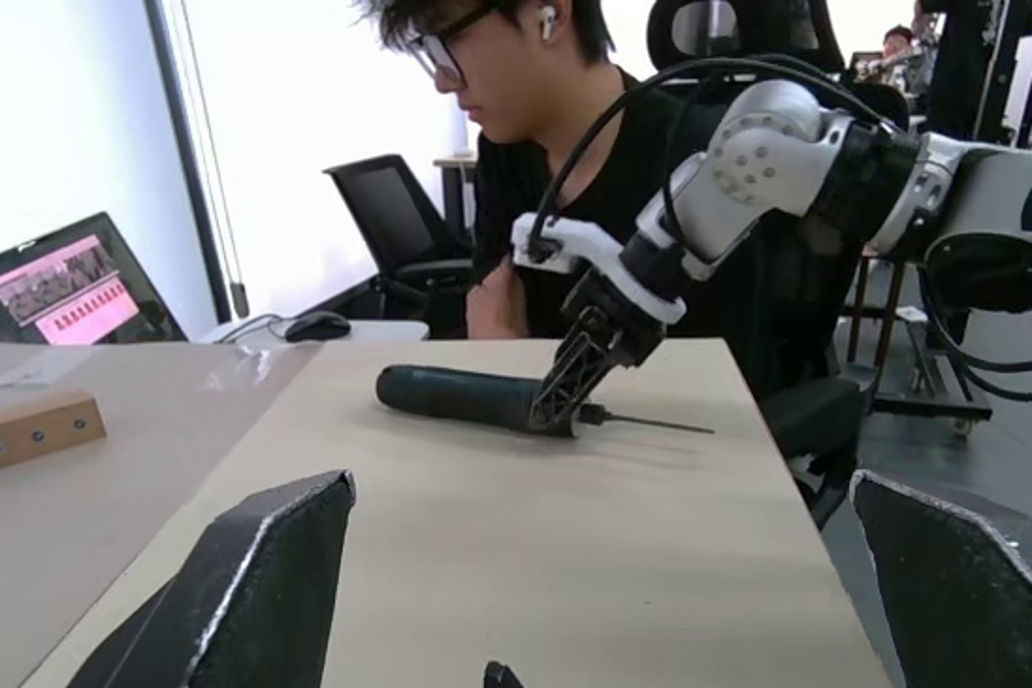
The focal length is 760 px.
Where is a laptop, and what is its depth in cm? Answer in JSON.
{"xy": [55, 283], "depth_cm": 94.7}
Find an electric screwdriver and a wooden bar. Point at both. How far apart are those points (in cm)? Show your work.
Electric screwdriver: pixel (481, 396), depth ≈ 55.4 cm
Wooden bar: pixel (10, 438), depth ≈ 51.5 cm
Gap across the image ≈ 32.1 cm
Depth gap = 55.4 - 51.5 = 3.9 cm
Distance = √(gap across the image² + depth gap²) = √(32.1² + 3.9²) = 32.3 cm
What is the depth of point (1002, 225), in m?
0.361
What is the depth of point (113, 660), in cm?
6.1
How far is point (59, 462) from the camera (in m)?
0.532
